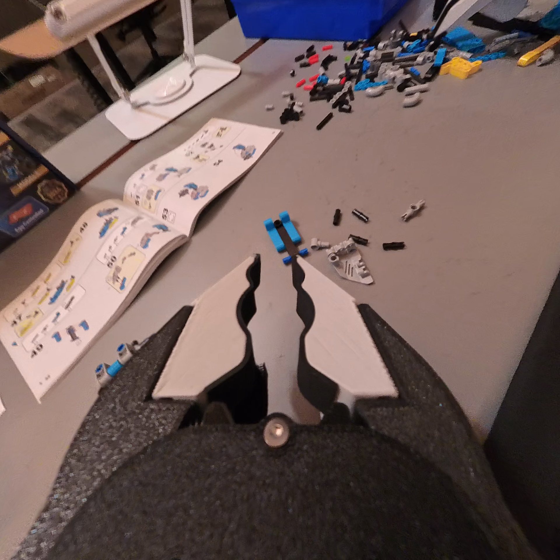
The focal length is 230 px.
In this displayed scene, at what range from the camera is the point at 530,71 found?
0.837 feet

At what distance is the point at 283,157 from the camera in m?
0.28

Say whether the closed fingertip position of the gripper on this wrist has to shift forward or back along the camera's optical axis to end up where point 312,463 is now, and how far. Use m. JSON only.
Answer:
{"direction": "back", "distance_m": 0.106}

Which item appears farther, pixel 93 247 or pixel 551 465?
pixel 93 247

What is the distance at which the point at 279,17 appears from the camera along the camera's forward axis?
40.1cm

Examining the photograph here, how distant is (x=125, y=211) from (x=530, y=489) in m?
0.37

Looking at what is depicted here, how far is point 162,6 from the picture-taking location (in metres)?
1.73

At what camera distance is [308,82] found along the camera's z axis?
1.120 feet

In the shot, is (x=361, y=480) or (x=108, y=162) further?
(x=108, y=162)

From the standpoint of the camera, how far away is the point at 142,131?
37.0 centimetres

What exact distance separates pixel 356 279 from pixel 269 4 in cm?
50.9

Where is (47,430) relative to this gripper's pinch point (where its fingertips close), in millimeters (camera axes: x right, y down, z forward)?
(-181, 132, 30)

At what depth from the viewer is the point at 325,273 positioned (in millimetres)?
197

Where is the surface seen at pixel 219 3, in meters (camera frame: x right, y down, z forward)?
(-0.714, -3.265, 2.773)

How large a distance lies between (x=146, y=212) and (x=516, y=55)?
46.6 centimetres

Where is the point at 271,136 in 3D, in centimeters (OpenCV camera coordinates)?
(-1.0, -18.0, 29.4)

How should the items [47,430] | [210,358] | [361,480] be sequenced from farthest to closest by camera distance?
[47,430] > [210,358] > [361,480]

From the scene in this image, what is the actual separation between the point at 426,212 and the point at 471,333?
0.10m

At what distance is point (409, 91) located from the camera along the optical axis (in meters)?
0.28

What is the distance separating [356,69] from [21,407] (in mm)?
534

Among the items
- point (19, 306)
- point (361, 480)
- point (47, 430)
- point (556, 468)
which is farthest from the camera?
point (19, 306)

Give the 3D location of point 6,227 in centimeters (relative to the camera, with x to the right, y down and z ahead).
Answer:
(-34.0, -6.5, 29.2)

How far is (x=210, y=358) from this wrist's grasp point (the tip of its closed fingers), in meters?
0.09

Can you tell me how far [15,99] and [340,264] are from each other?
4.29 m

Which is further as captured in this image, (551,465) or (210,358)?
(551,465)

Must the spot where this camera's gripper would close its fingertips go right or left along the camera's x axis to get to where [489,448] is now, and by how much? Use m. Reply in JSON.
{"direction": "right", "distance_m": 0.109}

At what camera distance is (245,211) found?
24.9 cm
